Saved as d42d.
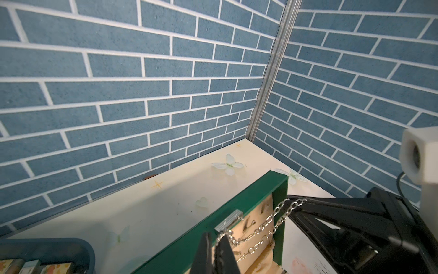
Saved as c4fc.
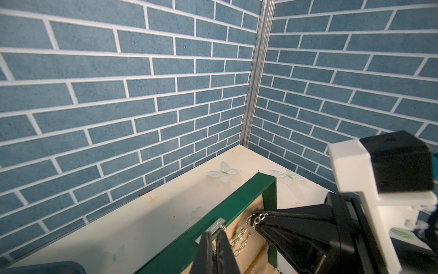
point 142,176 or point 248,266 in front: point 248,266
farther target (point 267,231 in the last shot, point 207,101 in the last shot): point 207,101 in the last shot
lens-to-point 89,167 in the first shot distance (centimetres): 32.8
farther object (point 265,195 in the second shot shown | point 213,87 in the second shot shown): point 213,87 in the second shot shown
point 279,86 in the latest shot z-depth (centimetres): 57.2
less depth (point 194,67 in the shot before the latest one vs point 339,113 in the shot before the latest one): point 194,67 in the shot before the latest one
